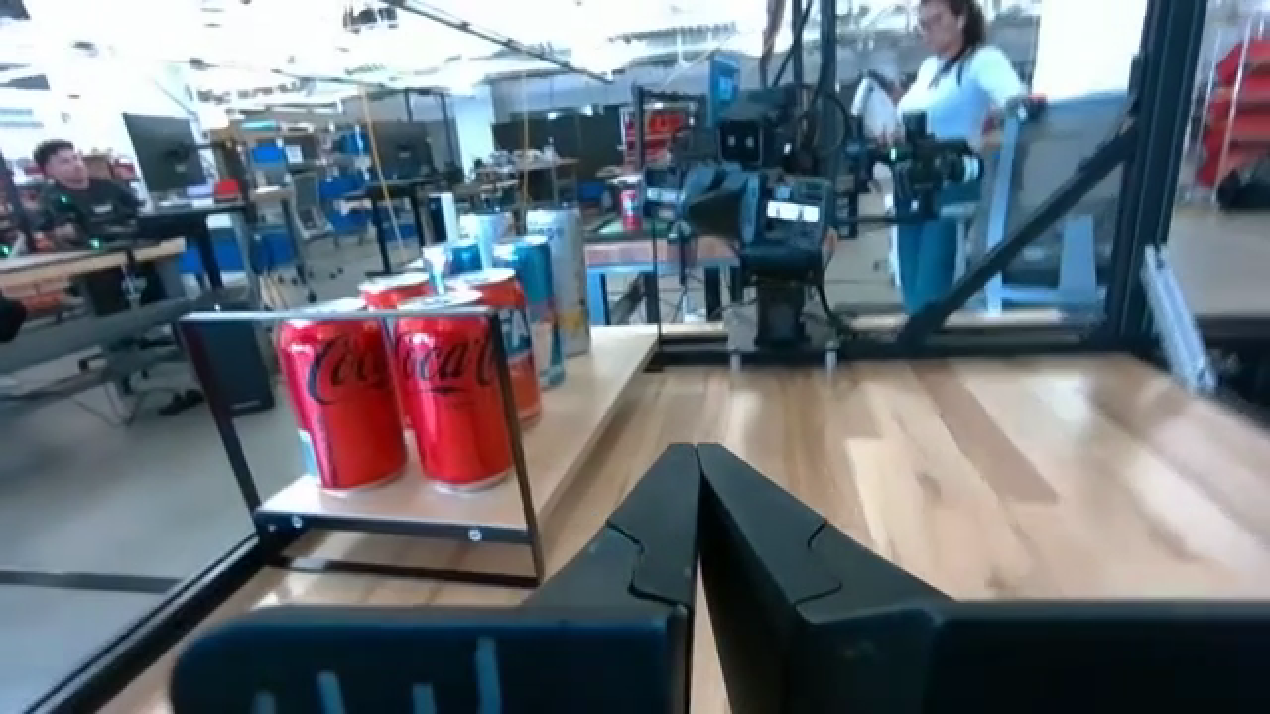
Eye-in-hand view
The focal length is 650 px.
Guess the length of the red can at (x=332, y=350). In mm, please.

Estimated 124 mm.

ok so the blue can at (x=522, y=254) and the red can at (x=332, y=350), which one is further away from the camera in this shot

It would be the blue can.

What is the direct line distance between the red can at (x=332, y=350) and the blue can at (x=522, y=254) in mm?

Roughly 206 mm.

